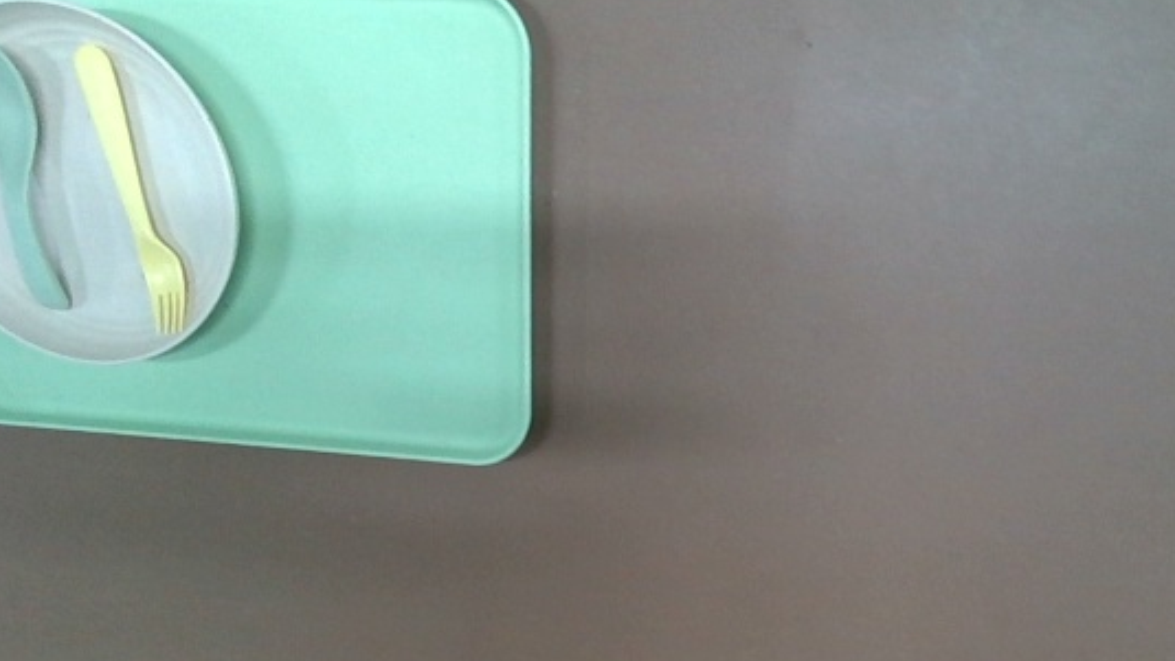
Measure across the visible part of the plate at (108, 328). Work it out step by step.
Real size: about 19.3 cm
Edges: (114, 23), (114, 361)
Size in the image = 361 - 23 = 338 px
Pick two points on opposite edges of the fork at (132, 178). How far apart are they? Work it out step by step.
Real size: about 15.9 cm
Edges: (90, 45), (180, 330)
Size in the image = sqrt((180 - 90)^2 + (330 - 45)^2) = 299 px
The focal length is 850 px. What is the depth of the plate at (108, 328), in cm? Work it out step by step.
Distance from the camera = focal length * real size / size in the image = 850 * 19.3 / 338 = 48.5 cm
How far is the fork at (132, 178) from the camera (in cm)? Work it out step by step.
Distance from the camera = focal length * real size / size in the image = 850 * 15.9 / 299 = 45.2 cm
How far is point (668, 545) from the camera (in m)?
0.530
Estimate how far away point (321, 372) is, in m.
0.514
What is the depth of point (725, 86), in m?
0.446
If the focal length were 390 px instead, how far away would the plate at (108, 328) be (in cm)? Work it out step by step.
Distance from the camera = focal length * real size / size in the image = 390 * 19.3 / 338 = 22.3 cm
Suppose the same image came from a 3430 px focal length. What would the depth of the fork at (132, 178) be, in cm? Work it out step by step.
Distance from the camera = focal length * real size / size in the image = 3430 * 15.9 / 299 = 182.4 cm
